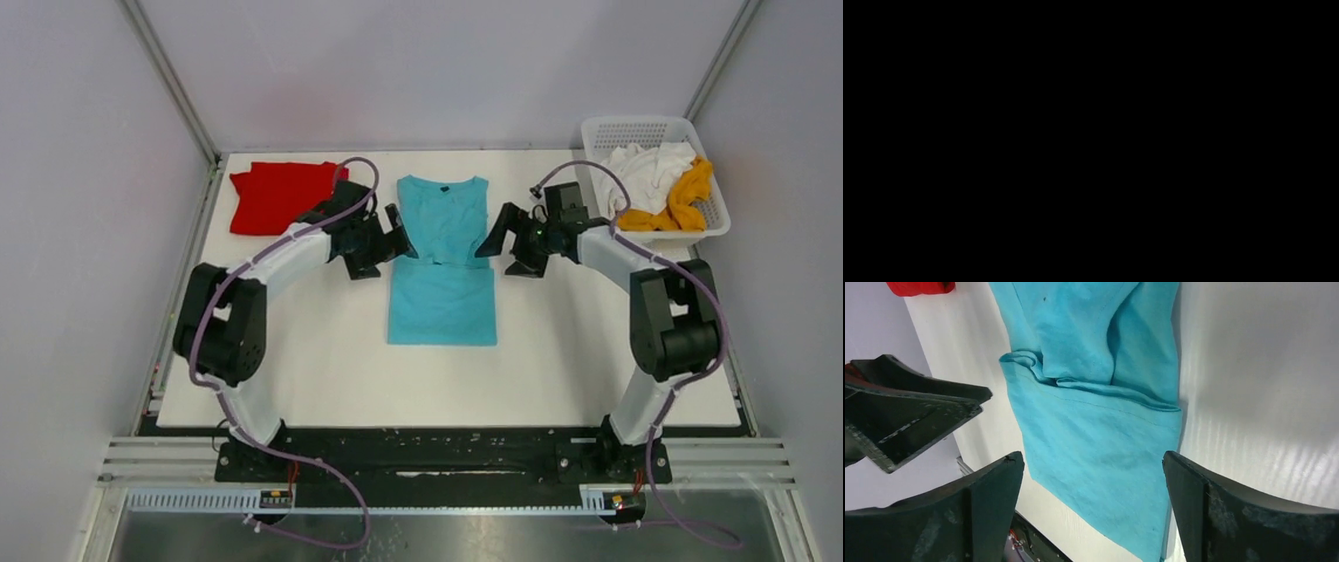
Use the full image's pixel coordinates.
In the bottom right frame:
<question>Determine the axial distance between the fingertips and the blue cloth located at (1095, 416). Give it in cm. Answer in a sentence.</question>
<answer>Looking down the gripper's axis, the fingertips are behind the blue cloth located at (1095, 416) by 7.4 centimetres.</answer>
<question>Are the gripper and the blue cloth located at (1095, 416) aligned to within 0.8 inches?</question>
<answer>no</answer>
